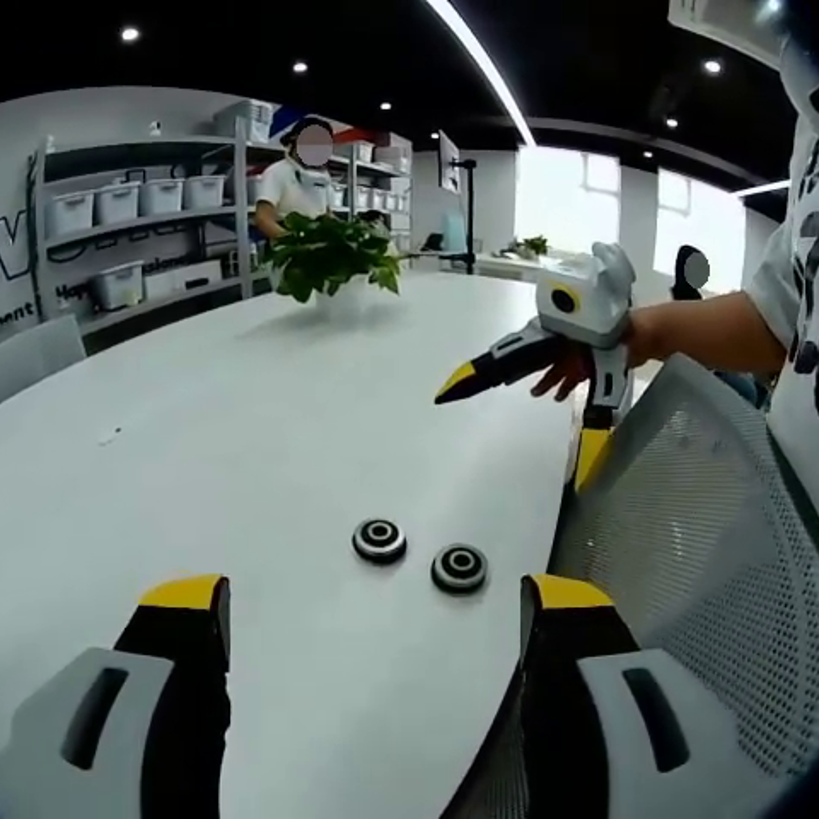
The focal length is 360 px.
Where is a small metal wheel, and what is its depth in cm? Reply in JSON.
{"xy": [376, 538], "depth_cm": 27.9}
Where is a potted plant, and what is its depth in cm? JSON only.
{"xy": [331, 256], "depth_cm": 82.6}
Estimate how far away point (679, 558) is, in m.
0.169
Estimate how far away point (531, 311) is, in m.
1.106
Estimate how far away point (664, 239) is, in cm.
365.0
